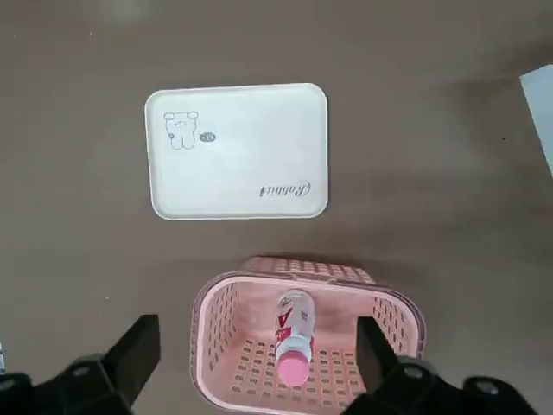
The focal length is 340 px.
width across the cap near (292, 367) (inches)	1.5
